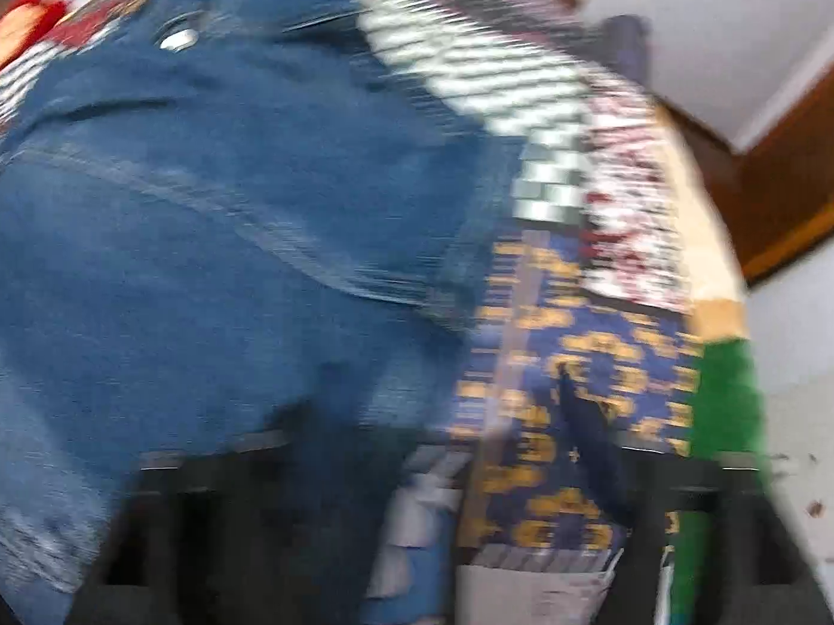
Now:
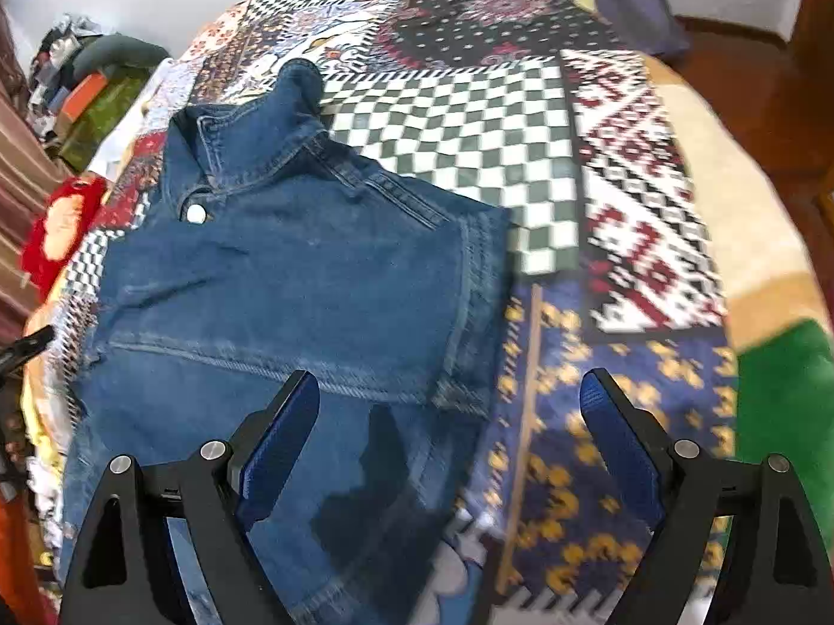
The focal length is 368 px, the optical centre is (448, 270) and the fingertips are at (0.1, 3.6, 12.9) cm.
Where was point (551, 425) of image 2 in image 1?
[530, 364]
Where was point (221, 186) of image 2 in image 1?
[224, 22]
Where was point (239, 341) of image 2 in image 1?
[197, 175]
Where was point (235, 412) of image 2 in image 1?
[164, 259]
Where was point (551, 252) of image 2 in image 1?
[552, 207]
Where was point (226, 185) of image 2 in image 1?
[229, 23]
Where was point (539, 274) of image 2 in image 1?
[537, 221]
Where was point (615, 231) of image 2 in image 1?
[605, 213]
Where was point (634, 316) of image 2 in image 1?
[612, 285]
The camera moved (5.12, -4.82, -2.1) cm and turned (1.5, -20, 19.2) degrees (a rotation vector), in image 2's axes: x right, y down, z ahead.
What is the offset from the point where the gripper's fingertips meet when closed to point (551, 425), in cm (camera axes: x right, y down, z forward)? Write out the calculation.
Match in image 1: (530, 364)
Lens distortion: noticeable, but triangulation still works here
Without the rotation = (530, 364) rotated by (-1.5, 20, -19.2) degrees = (717, 329)
Shift in x = 717 - 551 = 166 px
Pixels from centre = 717 - 448 = 269 px
Depth = (focal length * move right - pixels from centre * move ahead) / shift = (368 * 5.12 - 269 * (-2.1)) / 166 = (1884.16 - (-564.9)) / 166 = 2449.06 / 166 = 14.8 cm
Right of the camera: about 4.5 cm
Down from the camera: about 6.9 cm
From the fingertips = (right, down, depth) - fingertips = (4.5, 6.9, 14.8) - (0.1, 3.6, 12.9) = (4.4, 3.3, 1.9) cm
Between the fingers? no
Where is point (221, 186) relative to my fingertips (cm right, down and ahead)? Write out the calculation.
Match in image 1: (224, 22)
Lens distortion: too large to triangulate
Depth by eye: about 25.4 cm
Right of the camera: about -18.6 cm
Down from the camera: about -6.9 cm
From the fingertips = (right, down, depth) - fingertips = (-18.6, -6.9, 25.4) - (0.1, 3.6, 12.9) = (-18.7, -10.5, 12.5) cm
Between the fingers? no
